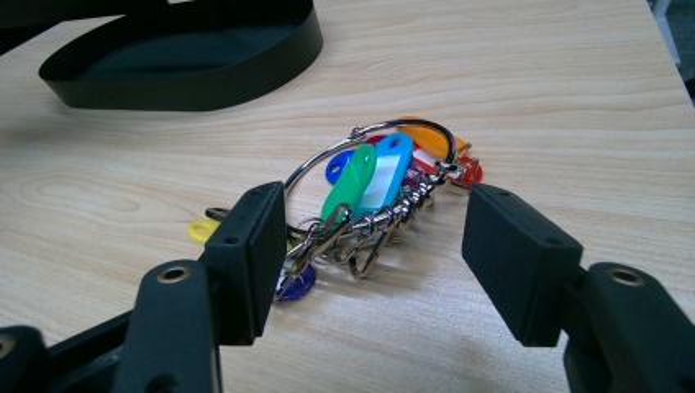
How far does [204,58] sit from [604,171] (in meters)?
0.339

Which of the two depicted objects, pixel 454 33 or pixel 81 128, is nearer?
pixel 454 33

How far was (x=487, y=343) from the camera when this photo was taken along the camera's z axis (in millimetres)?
117

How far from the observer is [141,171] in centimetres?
23.4

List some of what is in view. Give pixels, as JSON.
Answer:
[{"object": "large metal ring", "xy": [372, 135]}]

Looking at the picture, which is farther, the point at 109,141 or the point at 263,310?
the point at 109,141

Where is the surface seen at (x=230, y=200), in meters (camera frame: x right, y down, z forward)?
(-0.063, 0.002, 0.195)

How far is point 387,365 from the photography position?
11.9 cm

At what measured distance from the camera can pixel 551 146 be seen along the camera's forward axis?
170mm

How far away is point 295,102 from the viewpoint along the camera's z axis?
0.249 m

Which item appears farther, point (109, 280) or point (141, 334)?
point (109, 280)

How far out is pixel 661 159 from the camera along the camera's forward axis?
151mm

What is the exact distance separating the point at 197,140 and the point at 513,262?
0.223 meters

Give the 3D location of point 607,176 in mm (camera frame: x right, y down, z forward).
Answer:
(112, -9, 151)

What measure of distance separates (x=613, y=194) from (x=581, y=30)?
0.147m

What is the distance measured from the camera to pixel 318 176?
0.632 feet

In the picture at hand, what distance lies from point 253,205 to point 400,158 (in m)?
0.086

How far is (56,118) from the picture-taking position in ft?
1.045
